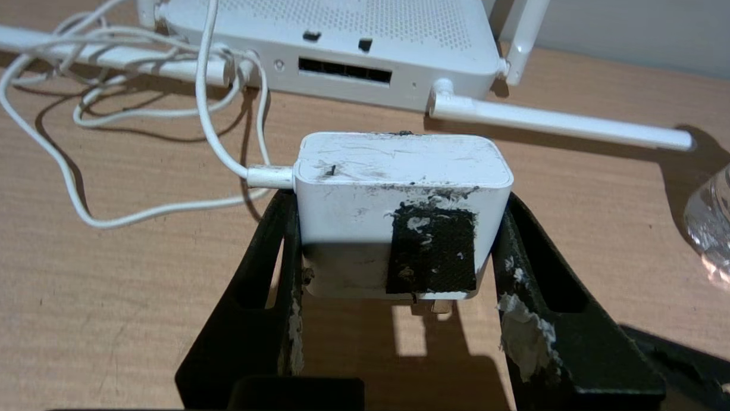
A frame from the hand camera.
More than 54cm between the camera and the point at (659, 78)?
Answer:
No
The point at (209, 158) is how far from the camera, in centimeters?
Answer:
~20.3cm
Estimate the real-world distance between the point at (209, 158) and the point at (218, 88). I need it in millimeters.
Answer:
~55mm
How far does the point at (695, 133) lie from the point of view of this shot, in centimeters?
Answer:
~29.1cm
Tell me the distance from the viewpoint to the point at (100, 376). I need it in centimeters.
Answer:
~13.9cm
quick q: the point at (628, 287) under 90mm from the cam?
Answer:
No
